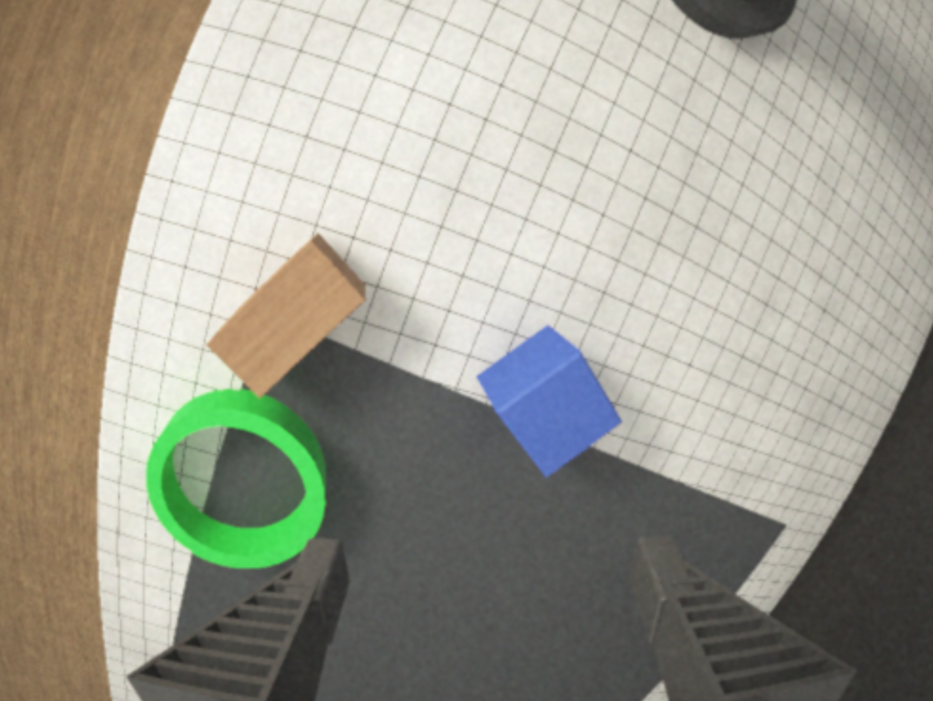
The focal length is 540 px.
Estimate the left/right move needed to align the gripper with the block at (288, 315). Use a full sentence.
The horizontal offset in the image from the tool tip to the block at (288, 315) is 0.080 m left.
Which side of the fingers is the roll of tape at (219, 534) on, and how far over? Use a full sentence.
The lateral offset of the roll of tape at (219, 534) from the gripper fingertips is 0.147 m left.
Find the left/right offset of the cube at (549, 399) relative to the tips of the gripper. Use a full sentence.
To line the gripper up with the cube at (549, 399), it needs to move 0.027 m right.
